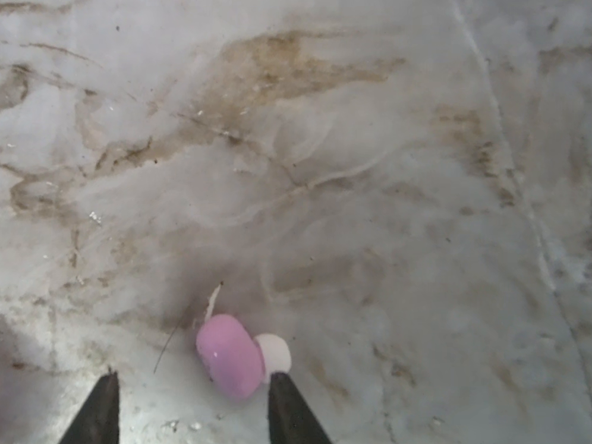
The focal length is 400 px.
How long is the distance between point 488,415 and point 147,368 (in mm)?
103

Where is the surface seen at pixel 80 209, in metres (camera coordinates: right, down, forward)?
(-0.066, -0.003, 0.112)

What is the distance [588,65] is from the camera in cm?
14.3

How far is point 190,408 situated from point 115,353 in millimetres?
28

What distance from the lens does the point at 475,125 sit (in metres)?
0.137

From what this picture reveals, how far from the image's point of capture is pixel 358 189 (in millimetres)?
131

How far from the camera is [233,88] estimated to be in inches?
4.70

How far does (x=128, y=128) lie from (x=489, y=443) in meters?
0.140

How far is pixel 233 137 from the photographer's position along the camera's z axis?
0.396ft

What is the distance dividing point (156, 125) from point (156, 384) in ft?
0.243

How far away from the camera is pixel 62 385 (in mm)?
115

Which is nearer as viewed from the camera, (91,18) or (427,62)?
(91,18)

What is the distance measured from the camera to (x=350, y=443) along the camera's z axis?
0.136 m

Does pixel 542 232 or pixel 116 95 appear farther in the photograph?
pixel 542 232

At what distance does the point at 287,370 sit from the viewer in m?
0.125

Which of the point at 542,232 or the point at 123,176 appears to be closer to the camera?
the point at 123,176

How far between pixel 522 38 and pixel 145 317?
0.461 feet

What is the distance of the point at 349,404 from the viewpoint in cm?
13.5

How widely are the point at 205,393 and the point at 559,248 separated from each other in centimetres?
11.4

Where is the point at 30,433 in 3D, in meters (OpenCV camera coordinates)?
(-0.081, 0.061, 0.114)

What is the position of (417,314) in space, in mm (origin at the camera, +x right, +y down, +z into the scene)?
(34, 25, 138)
